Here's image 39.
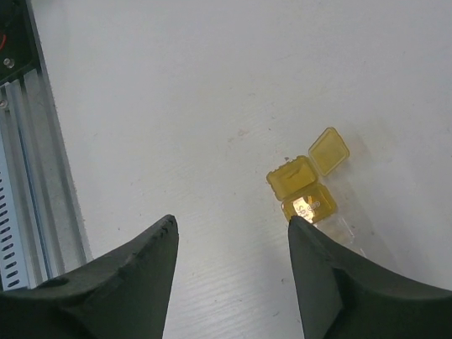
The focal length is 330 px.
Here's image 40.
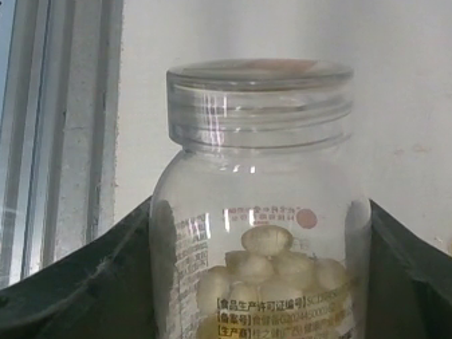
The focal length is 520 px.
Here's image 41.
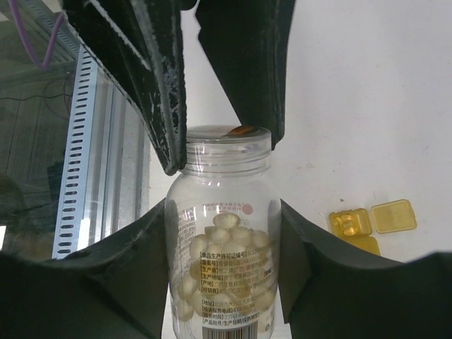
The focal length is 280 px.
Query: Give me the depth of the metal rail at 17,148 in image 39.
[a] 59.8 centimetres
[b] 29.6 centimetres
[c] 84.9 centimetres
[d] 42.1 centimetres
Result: d
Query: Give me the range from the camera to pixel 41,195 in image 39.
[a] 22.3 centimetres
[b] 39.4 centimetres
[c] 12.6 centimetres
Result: b
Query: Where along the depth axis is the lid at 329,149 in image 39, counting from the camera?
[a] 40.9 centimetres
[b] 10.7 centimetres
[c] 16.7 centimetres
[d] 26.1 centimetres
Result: d
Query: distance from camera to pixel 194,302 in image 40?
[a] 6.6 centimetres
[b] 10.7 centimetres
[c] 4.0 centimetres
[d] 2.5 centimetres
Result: b
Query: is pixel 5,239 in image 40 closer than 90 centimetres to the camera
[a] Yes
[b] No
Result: a
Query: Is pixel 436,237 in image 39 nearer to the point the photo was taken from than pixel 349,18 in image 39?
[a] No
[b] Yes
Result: b
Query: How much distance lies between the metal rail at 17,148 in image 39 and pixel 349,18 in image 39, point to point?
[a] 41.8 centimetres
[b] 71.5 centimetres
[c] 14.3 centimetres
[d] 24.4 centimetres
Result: a
